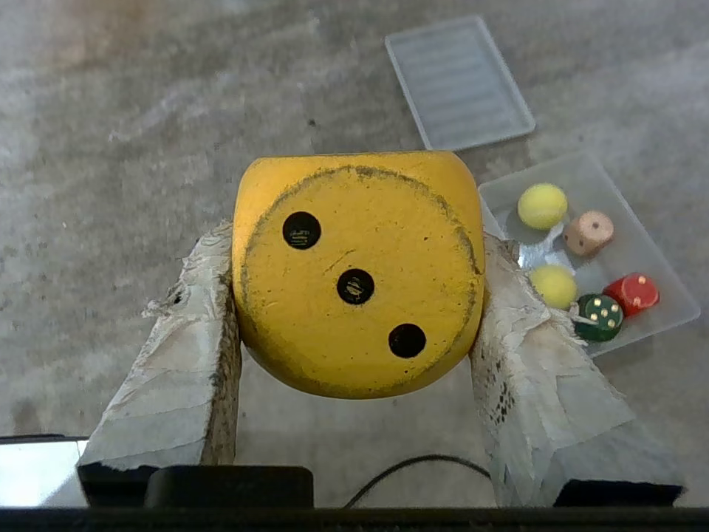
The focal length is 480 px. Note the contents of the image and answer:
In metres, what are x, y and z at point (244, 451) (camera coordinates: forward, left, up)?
(0.620, 0.147, -0.248)

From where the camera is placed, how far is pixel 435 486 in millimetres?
605

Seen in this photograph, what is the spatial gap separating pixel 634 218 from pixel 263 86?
621mm

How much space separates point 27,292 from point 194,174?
324 mm

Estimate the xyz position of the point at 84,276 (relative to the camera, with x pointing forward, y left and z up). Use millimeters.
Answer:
(710, 426, -17)

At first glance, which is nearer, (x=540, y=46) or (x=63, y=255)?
(x=63, y=255)

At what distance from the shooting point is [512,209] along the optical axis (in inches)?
29.16

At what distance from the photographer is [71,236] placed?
73.6 centimetres

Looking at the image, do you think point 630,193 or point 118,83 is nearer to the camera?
point 630,193

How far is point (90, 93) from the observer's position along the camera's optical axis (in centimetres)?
84.6

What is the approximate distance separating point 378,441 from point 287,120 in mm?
538

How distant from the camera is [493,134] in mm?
793

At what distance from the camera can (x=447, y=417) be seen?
63.5cm

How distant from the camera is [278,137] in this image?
80.2cm

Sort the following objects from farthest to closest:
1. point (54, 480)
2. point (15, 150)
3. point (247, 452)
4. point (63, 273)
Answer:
point (15, 150), point (63, 273), point (247, 452), point (54, 480)

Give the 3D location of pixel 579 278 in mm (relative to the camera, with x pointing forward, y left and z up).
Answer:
(701, -316, -17)

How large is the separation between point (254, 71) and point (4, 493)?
741mm

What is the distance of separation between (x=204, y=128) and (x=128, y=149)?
13.8 cm

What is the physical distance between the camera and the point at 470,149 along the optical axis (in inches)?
30.90

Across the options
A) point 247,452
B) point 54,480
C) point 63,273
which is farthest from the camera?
point 63,273

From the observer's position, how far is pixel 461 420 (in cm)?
63.4

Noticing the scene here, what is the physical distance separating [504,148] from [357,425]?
1.604 ft

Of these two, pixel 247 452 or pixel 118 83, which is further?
pixel 118 83
